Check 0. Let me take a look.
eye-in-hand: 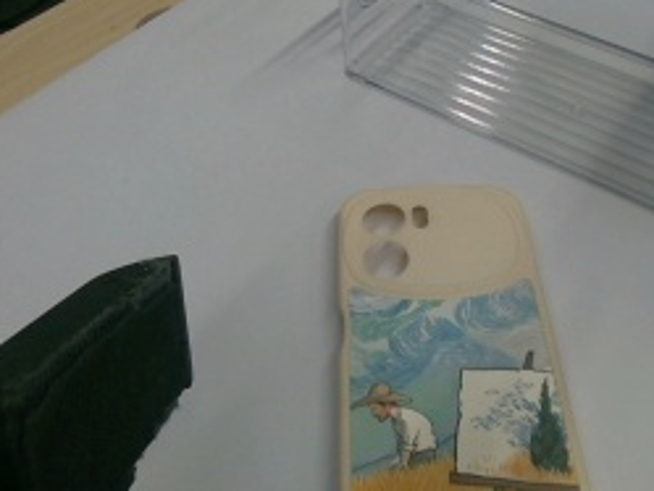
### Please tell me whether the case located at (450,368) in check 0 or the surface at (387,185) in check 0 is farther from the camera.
The surface at (387,185) in check 0

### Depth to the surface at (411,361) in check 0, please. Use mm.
205 mm

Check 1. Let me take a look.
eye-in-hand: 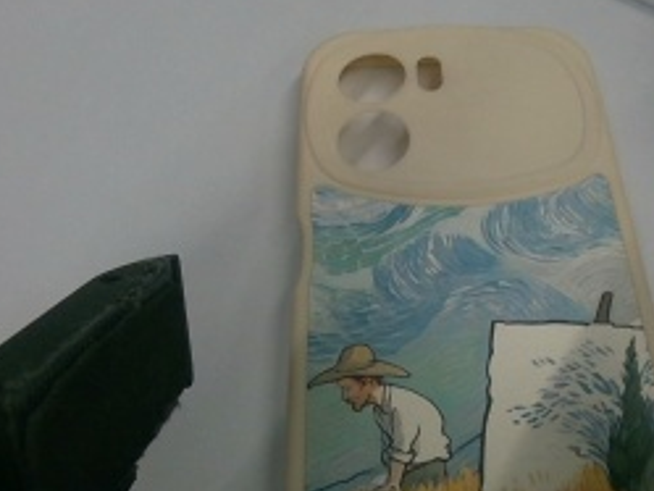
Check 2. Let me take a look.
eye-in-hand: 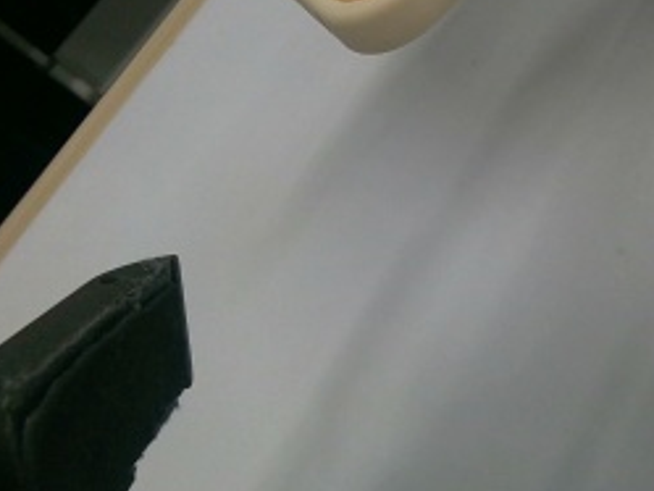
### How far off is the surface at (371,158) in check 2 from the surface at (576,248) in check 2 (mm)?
96 mm

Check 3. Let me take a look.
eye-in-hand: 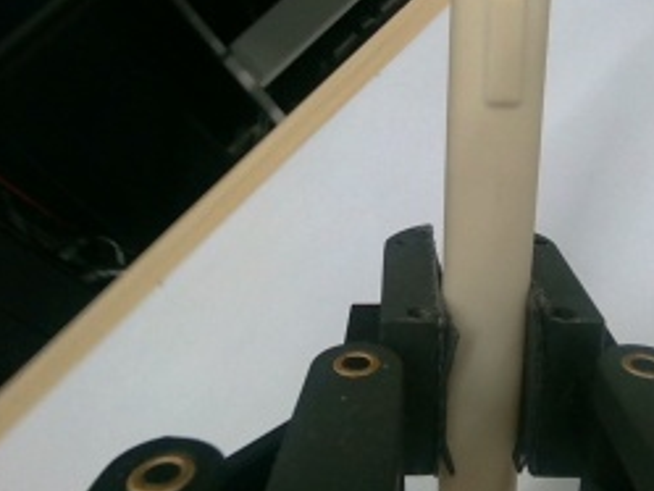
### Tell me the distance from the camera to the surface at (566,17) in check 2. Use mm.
204 mm

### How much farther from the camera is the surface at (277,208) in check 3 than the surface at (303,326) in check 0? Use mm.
131 mm

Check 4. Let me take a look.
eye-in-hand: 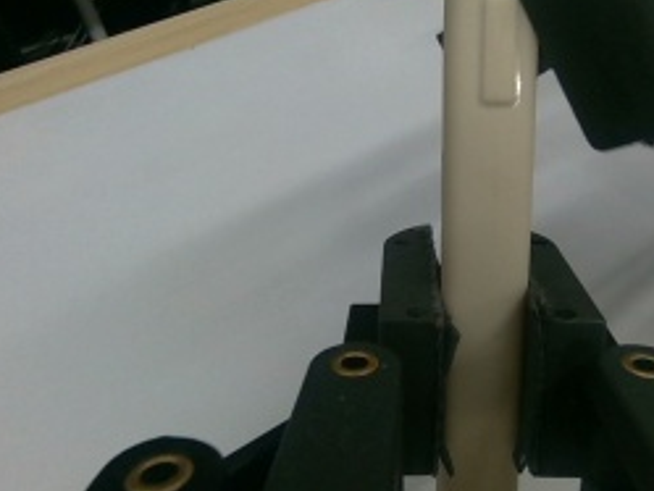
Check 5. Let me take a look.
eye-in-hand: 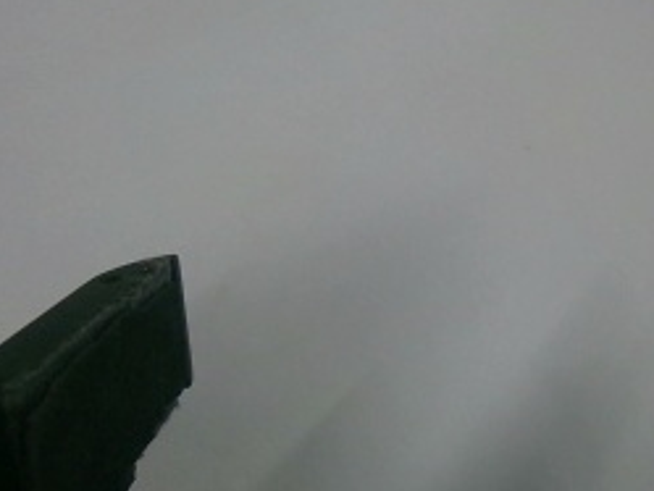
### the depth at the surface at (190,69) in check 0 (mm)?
335 mm

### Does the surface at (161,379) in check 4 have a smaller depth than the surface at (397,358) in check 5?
No

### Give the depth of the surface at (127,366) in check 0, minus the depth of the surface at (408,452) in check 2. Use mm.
-89 mm

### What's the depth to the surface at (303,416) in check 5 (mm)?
135 mm

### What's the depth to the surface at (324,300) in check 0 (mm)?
238 mm

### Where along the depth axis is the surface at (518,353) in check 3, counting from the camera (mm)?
81 mm

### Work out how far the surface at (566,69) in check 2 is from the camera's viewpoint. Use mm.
193 mm

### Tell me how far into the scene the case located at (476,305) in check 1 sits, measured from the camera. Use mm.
122 mm

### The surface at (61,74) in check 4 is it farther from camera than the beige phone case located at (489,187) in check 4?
Yes

